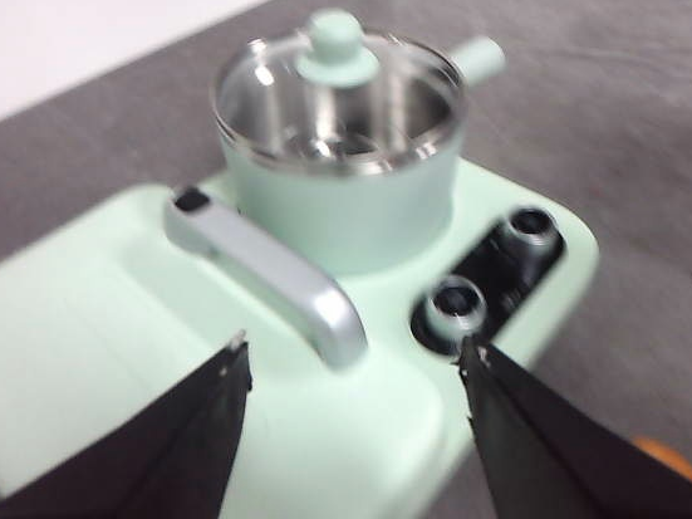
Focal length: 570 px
Question: Is the grill cover at pixel (84, 343) positioned to the left or right of the gripper in this frame?
Answer: Left

Question: What's the remaining forward stroke to the grill cover at pixel (84, 343)?
Answer: 15 cm

